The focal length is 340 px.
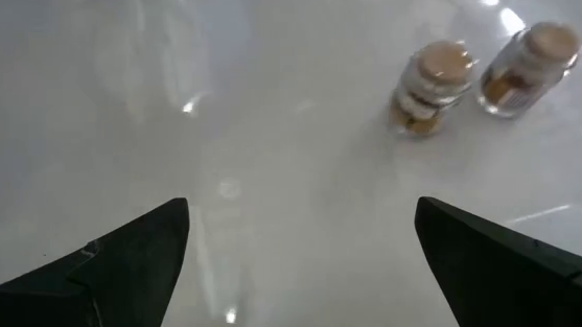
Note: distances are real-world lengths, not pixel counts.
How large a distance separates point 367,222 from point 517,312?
145mm

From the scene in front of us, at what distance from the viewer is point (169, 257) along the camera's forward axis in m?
0.089

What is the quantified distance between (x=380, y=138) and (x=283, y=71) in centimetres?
9.4

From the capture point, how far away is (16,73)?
269 mm

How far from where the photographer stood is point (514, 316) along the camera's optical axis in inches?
2.90

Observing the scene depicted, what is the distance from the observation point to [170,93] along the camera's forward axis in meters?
0.262

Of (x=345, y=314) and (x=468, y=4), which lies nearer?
(x=345, y=314)

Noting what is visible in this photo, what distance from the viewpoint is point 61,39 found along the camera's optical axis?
0.946 feet

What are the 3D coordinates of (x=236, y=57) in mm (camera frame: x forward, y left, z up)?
(280, 45, 88)

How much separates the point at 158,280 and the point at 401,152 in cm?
19.8

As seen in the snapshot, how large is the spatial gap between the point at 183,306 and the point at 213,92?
0.154 meters

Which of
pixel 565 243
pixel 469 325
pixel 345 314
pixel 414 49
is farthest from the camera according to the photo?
pixel 414 49

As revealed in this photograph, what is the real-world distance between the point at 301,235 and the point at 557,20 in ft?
0.995

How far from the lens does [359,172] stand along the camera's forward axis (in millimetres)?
234

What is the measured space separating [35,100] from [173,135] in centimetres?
12.0

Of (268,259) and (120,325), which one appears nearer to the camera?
(120,325)

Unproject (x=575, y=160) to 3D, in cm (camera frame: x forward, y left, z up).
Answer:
(24.2, -19.8, 0.2)

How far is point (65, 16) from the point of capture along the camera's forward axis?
11.89 inches

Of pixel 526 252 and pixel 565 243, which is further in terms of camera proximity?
pixel 565 243

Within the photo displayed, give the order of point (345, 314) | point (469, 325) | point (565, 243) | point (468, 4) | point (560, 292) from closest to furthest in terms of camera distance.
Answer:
point (560, 292)
point (469, 325)
point (345, 314)
point (565, 243)
point (468, 4)

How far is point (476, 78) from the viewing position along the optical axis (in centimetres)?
27.3

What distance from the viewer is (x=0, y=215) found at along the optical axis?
214 millimetres

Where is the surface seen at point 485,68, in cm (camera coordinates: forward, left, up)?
(27.9, -15.8, 7.7)
